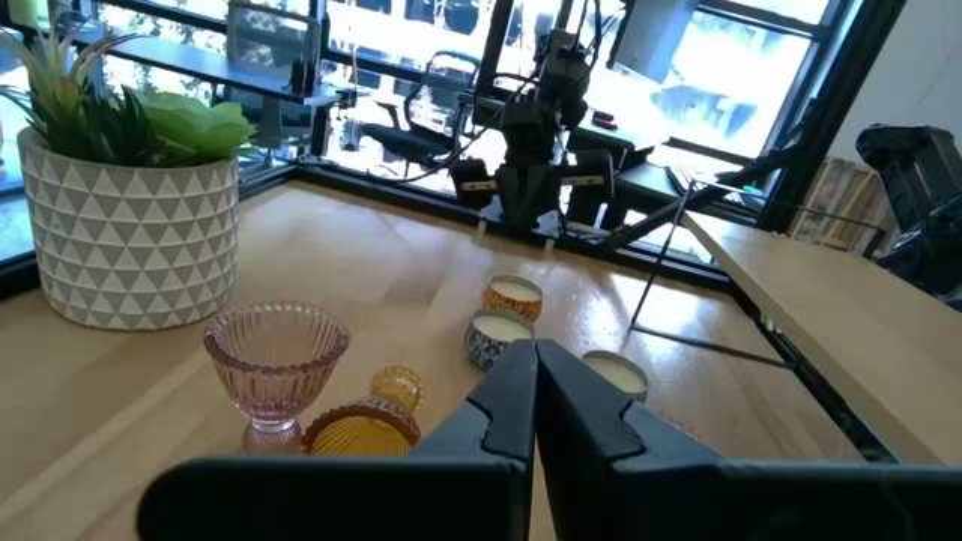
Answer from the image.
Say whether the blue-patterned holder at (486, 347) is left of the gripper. yes
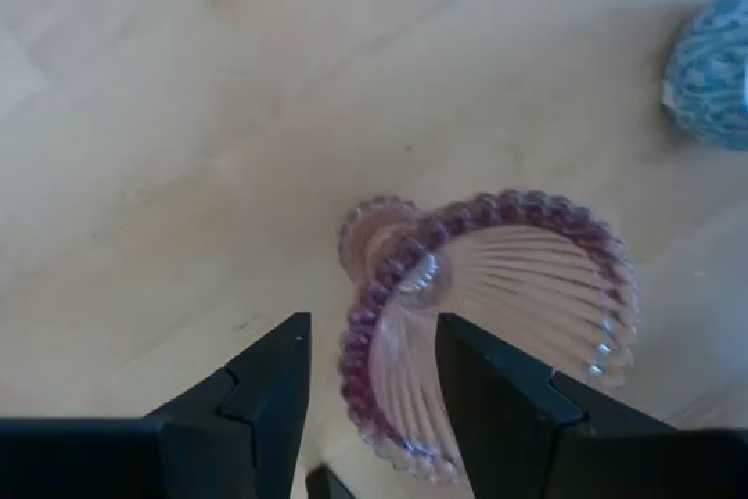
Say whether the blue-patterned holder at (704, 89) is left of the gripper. no
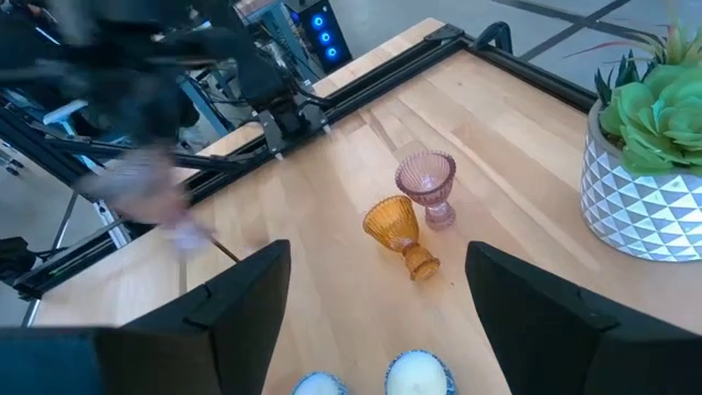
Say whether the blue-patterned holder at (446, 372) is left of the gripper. no
